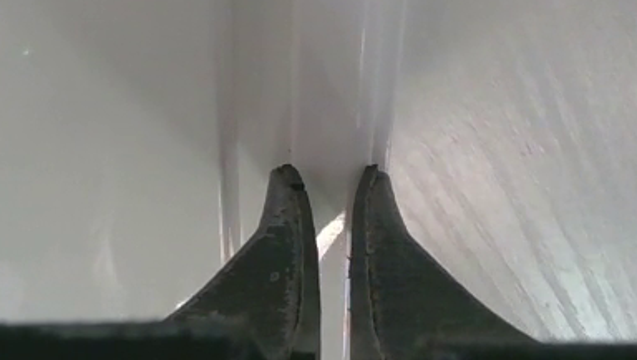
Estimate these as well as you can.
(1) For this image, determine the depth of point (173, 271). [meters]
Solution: Roughly 0.181 meters from the viewpoint.
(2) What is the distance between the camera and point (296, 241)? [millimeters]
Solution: Maybe 105 millimeters.
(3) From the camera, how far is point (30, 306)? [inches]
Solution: That's 7.6 inches.
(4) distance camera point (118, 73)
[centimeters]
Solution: Approximately 14.8 centimeters.
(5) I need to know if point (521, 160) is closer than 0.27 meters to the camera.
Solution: Yes
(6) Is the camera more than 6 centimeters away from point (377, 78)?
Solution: Yes
